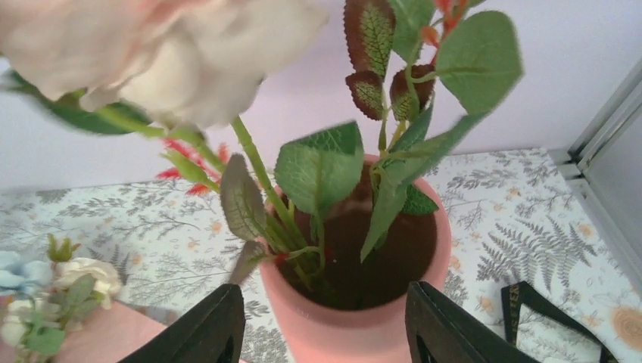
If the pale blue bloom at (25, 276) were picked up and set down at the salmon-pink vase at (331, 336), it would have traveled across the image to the right.
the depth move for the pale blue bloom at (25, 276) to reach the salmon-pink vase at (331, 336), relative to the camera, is closer
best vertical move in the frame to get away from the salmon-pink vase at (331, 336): up
